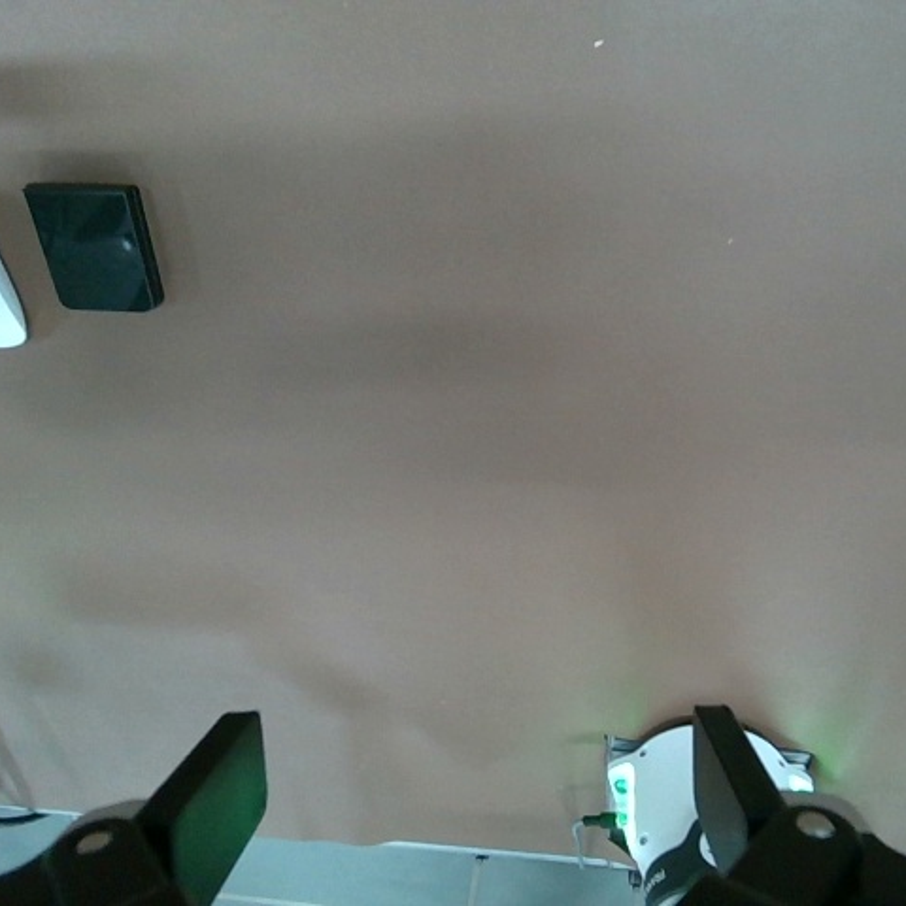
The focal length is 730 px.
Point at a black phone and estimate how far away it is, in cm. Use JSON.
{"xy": [93, 231], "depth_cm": 48.0}
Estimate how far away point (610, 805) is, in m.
0.710
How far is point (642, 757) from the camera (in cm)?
67.0
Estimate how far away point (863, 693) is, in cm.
62.2
